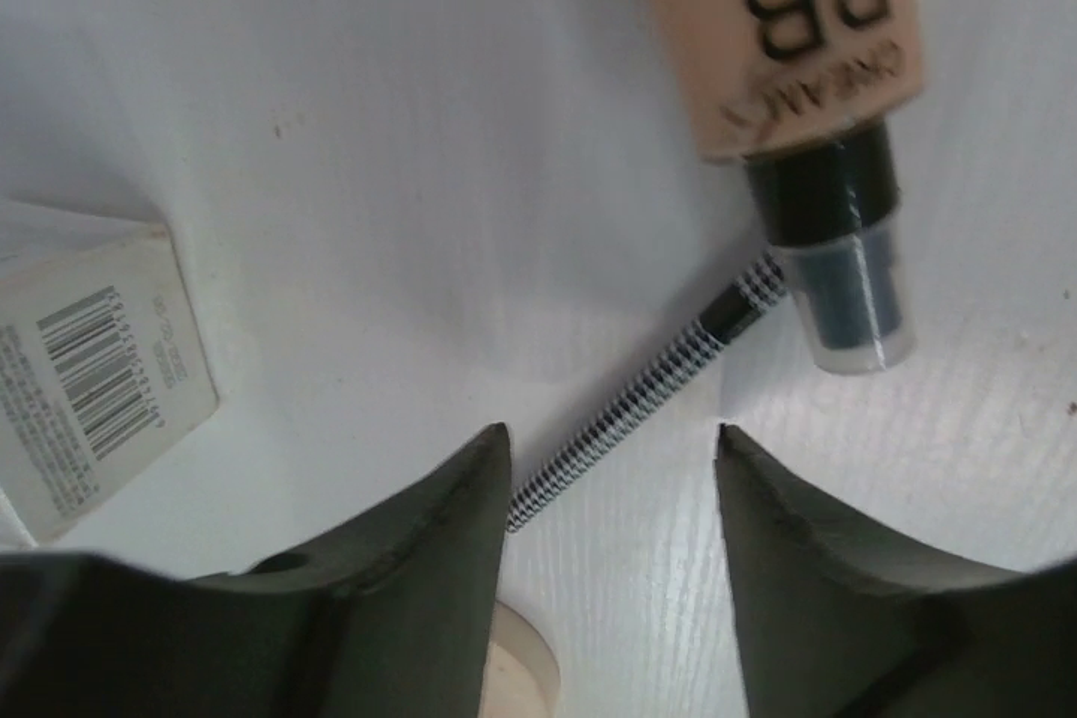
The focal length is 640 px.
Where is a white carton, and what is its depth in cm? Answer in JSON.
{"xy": [99, 392], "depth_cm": 14.6}
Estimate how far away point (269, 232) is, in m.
0.15
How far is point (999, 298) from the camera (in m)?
0.13
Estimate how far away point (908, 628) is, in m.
0.05
